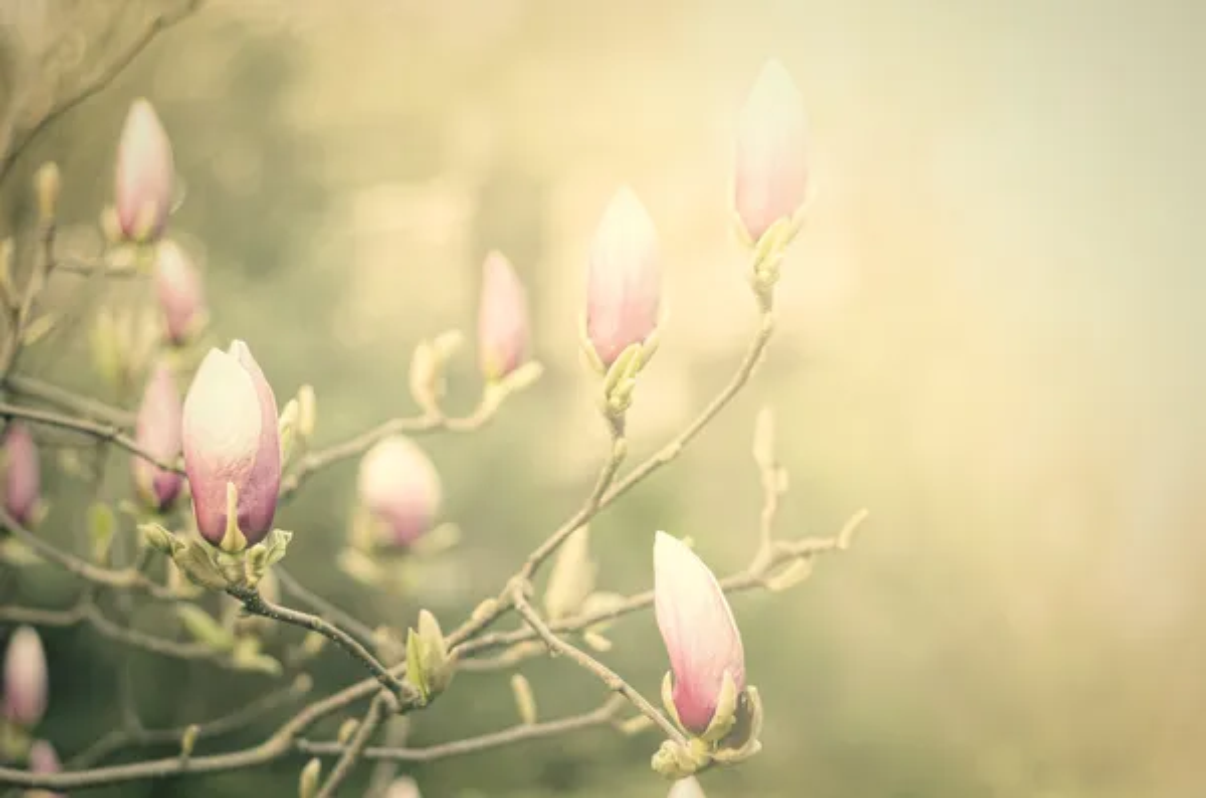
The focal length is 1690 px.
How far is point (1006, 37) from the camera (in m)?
0.682
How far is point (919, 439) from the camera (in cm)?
70.0
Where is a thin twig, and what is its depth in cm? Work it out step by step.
Location: (479, 740)
Edge pixels: (302, 752), (624, 704)
Span in pixels = √((624 − 302)² + (752 − 704)²) = 326 px
True span ≈ 11.5 cm
Distance from the camera = focal length × true span / span in pixels = 1690 × 11.5 / 326 = 59.6 cm
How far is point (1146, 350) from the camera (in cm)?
66.8
